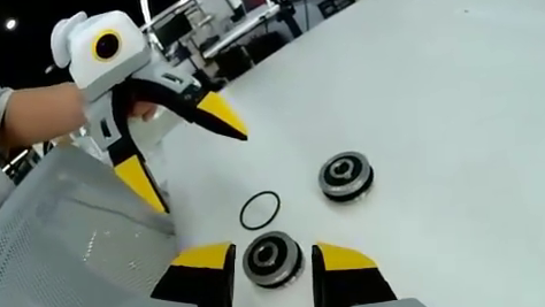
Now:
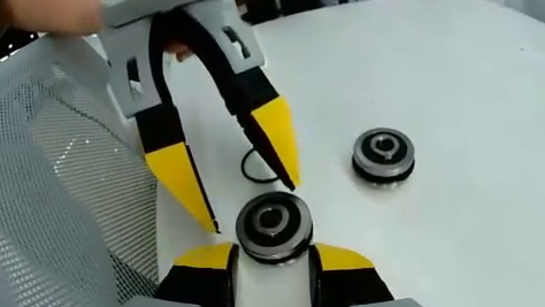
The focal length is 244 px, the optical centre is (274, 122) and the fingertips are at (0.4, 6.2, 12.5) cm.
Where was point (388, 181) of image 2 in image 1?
[354, 195]
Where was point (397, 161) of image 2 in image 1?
[356, 177]
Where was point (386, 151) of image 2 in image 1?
[344, 173]
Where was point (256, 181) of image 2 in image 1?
[252, 228]
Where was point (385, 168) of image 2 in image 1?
[348, 186]
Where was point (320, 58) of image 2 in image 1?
[284, 102]
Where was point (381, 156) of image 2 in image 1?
[341, 179]
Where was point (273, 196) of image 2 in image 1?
[264, 236]
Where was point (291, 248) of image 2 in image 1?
[283, 271]
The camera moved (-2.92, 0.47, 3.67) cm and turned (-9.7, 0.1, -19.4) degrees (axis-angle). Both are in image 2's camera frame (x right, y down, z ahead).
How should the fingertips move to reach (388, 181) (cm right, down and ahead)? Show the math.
Match in image 1: (354, 195)
Lens distortion: too large to triangulate
Depth ≈ 13.2 cm
Right of the camera ≈ 6.8 cm
Down from the camera ≈ 3.5 cm
Offset = (right, down, depth) - fingertips = (6.8, 3.5, 13.2) - (0.4, 6.2, 12.5) = (6.4, -2.7, 0.7) cm
If I closed now, would that point be between the fingertips? no
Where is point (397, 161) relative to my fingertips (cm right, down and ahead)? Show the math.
Match in image 1: (356, 177)
Lens distortion: too large to triangulate
Depth ≈ 13.2 cm
Right of the camera ≈ 7.4 cm
Down from the camera ≈ 2.4 cm
Offset = (right, down, depth) - fingertips = (7.4, 2.4, 13.2) - (0.4, 6.2, 12.5) = (7.0, -3.8, 0.7) cm
If I closed now, would that point be between the fingertips? no
